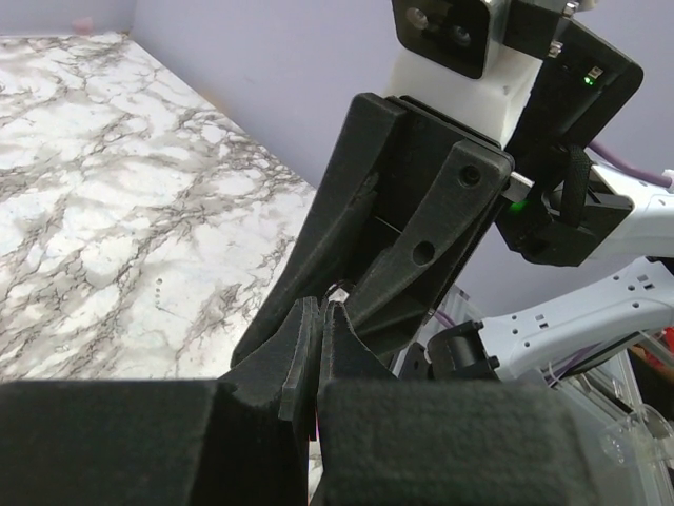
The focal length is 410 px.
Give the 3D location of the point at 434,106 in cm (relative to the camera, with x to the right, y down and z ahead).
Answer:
(3.9, -6.3, 17.1)

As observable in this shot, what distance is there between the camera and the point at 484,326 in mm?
475

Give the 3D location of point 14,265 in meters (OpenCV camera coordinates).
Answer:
(-0.319, 0.007, 0.398)

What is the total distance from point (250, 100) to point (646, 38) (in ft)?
2.01

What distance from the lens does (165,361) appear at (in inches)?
16.46

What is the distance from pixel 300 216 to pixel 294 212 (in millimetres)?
13

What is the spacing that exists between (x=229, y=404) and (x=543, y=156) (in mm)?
251

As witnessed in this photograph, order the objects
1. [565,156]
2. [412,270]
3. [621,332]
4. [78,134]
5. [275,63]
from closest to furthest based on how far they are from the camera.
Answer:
[412,270], [565,156], [621,332], [78,134], [275,63]

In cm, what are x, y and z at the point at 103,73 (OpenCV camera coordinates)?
(-38.1, -29.7, 65.7)

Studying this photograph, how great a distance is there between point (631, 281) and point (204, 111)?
0.69 meters

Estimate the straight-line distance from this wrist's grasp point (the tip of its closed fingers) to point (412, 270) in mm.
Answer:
38

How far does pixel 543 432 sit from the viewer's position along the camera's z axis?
3.1 centimetres

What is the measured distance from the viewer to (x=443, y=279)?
0.587 feet

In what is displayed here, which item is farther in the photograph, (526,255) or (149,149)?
(149,149)

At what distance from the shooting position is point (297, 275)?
164mm

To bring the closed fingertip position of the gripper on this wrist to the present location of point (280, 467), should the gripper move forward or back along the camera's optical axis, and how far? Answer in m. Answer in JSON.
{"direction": "back", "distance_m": 0.090}

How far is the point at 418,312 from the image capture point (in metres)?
0.19

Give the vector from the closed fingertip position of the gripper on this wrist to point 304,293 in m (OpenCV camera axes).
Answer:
(-0.008, -0.004, 0.020)

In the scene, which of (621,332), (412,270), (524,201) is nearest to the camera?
(412,270)

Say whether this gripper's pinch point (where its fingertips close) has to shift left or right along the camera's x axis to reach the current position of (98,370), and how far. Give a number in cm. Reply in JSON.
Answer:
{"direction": "left", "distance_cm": 21.8}

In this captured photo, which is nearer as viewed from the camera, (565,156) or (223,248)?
(565,156)

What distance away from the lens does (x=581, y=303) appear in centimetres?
44.0

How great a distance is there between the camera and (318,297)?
188mm

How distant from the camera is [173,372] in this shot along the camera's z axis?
1.361 ft

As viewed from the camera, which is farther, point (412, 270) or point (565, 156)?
point (565, 156)

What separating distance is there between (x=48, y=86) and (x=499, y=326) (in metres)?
0.68

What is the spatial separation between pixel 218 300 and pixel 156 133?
12.23 inches
